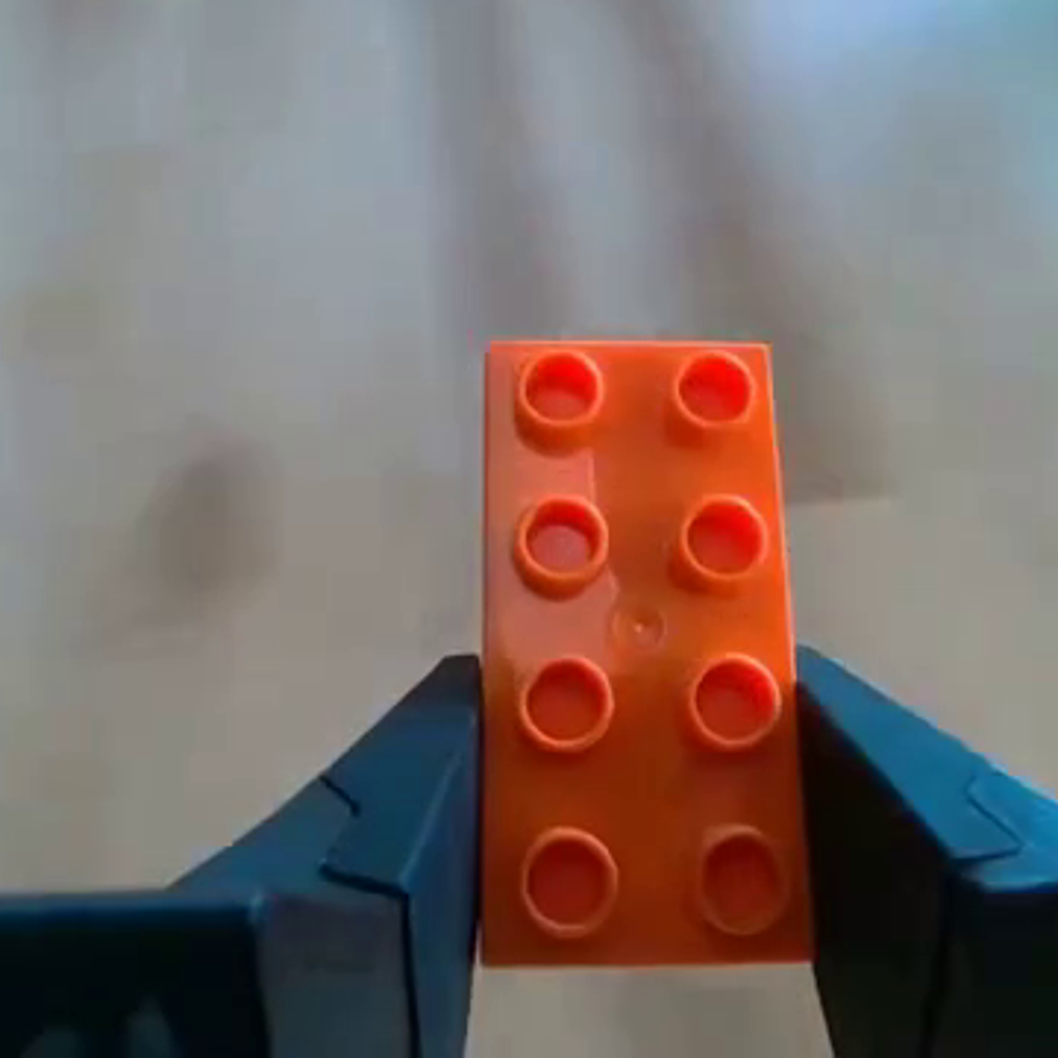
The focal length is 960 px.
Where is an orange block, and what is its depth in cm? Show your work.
Position in the image: (642, 783)
Opposite edges: (646, 342), (646, 962)
Apparent size = 962 - 342 = 620 px
Physical size ≈ 6.2 cm
Depth = focal length · physical size / apparent size = 960 · 6.2 / 620 = 9.6 cm
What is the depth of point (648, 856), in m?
0.09
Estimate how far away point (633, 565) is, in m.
0.10
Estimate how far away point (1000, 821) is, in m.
0.07
